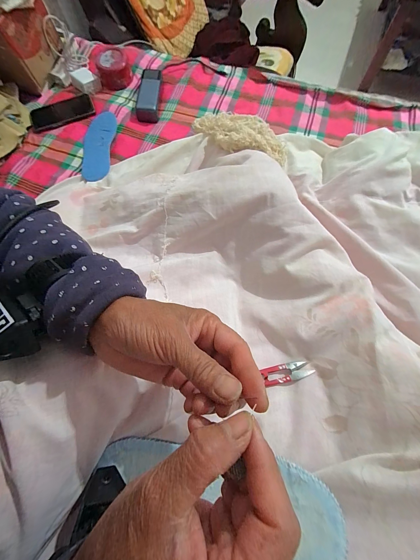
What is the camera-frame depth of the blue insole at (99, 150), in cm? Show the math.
Edges: (104, 111), (91, 182)
Actual span parallel to the image plane ≈ 17.4 cm
Apparent span = √((104 − 91)² + (182 − 111)²) = 72 px
Focal length ≈ 230 px
Distance from the camera = focal length × actual span ÷ apparent span = 230 × 17.4 ÷ 72 = 55.6 cm
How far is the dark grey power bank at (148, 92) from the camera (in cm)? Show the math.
Edges: (150, 69), (146, 123)
Actual span parallel to the image plane ≈ 14.3 cm
Apparent span = √((150 − 146)² + (123 − 69)²) = 54 px
Distance from the camera = focal length × actual span ÷ apparent span = 230 × 14.3 ÷ 54 = 60.9 cm
